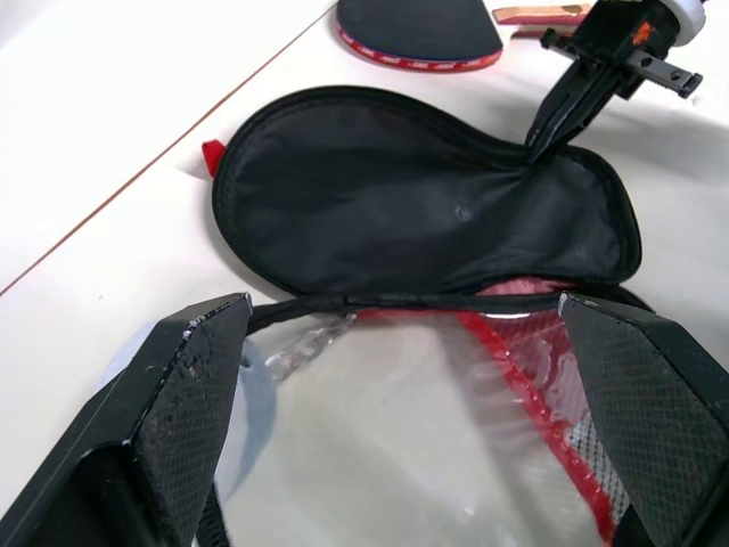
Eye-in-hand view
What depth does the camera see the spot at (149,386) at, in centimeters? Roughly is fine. 6cm
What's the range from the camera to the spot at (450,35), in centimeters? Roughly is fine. 41cm
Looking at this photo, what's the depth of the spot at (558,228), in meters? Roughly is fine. 0.29m
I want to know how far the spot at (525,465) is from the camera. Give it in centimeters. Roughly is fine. 22cm
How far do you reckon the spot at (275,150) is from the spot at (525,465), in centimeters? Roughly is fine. 24cm
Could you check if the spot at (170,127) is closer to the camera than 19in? Yep
